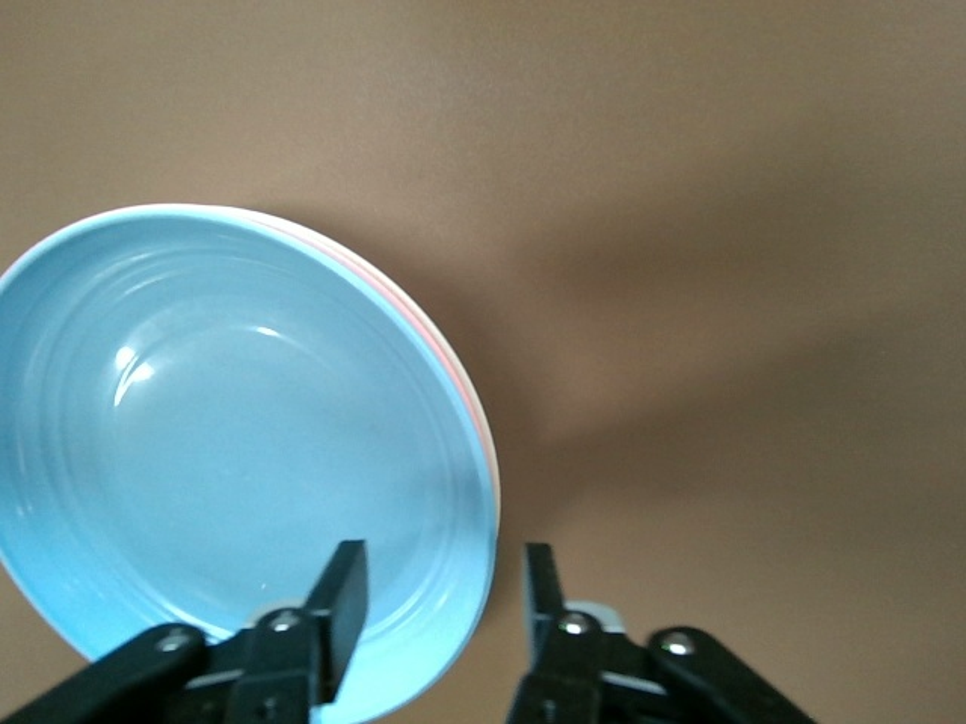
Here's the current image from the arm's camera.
Q: The distance from the gripper fingertips to the blue plate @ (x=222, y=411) is what? No need to be exact.
A: 12 cm
